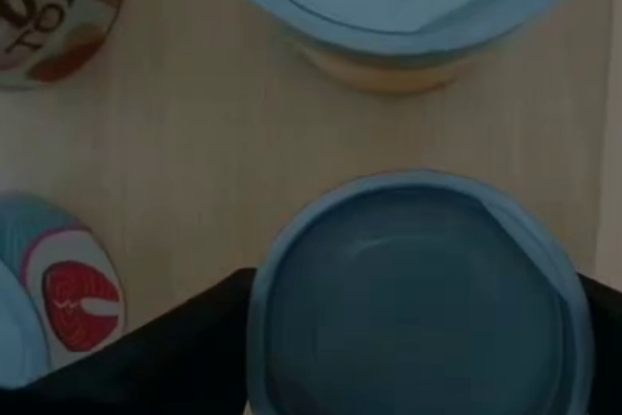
fingertips → the small can at (415,324) - 1.5 cm
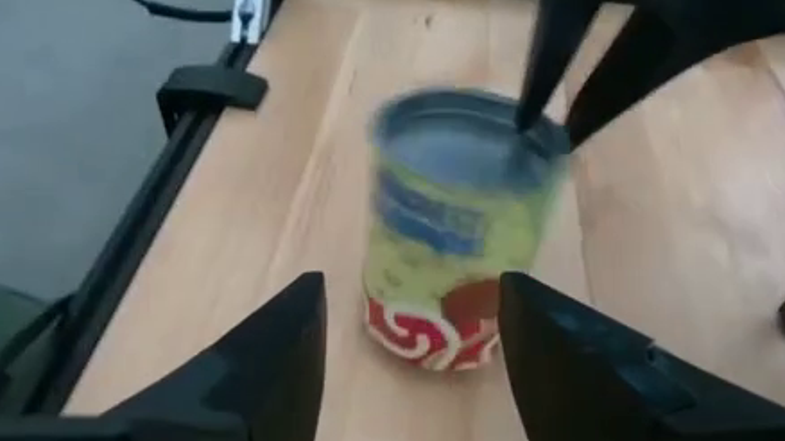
fingertips → the green can at (463,233) - 7.0 cm
